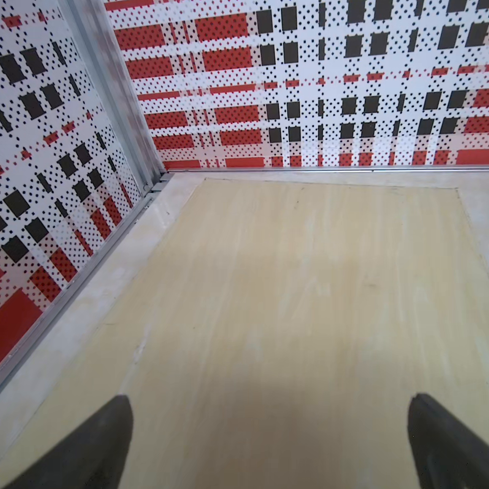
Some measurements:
State whether the wooden board near (298,285) appears left or right of the gripper.
right
How far does the wooden board near (298,285) lie from the point of view of this shot?
243 millimeters
